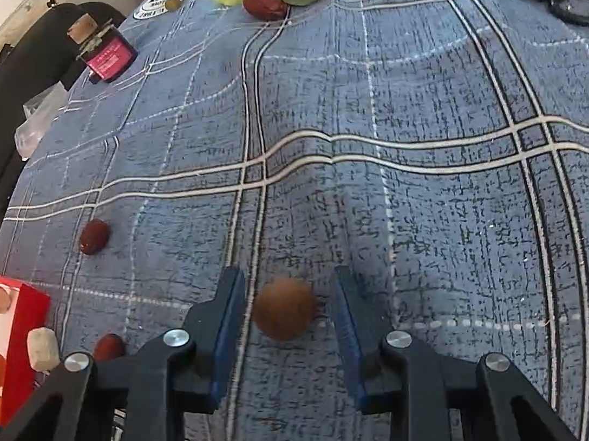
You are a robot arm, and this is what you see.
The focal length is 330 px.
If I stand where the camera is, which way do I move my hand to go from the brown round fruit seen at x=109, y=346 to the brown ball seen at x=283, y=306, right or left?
right
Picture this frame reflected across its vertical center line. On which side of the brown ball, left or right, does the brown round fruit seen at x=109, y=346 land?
right
